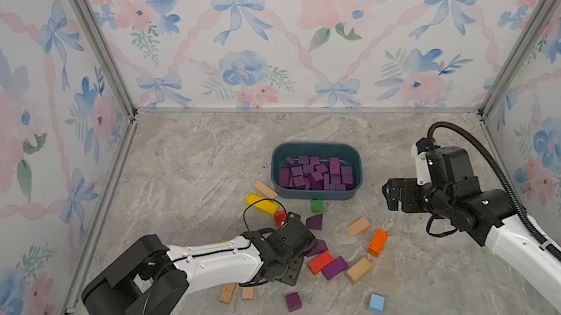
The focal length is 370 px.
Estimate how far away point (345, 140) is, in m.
1.15
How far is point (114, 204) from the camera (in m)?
1.02
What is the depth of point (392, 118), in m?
1.22
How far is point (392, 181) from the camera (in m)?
0.74
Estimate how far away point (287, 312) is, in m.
0.84
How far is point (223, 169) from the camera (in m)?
1.08
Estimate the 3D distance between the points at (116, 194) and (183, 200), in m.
0.19
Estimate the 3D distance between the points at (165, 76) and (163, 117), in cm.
13.8
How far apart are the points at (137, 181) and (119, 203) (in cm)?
7.6
